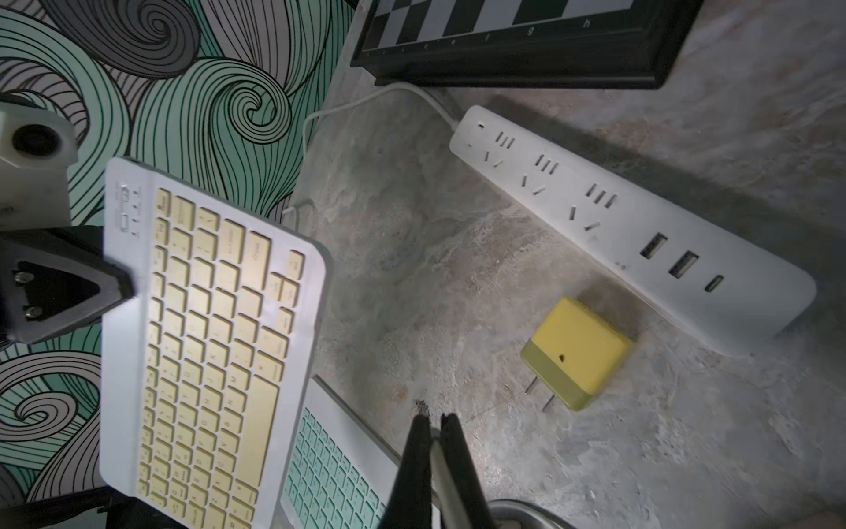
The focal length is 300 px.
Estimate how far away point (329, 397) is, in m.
0.35
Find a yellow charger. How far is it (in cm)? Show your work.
Position in the image: (577, 349)
Opposite edges: (549, 387), (600, 318)
Size in the image = √((600 − 549)² + (387 − 318)²) = 86 px
Physical size ≈ 4.4 cm
Distance = focal length × physical size / size in the image = 300 × 4.4 / 86 = 15.3 cm
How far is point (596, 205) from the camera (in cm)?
16.5
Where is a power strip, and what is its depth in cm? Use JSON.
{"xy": [729, 292], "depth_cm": 12.4}
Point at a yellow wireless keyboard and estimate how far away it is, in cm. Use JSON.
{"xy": [209, 342], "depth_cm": 18.7}
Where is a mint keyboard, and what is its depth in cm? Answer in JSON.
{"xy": [333, 498], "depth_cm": 30.9}
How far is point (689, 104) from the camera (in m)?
0.17
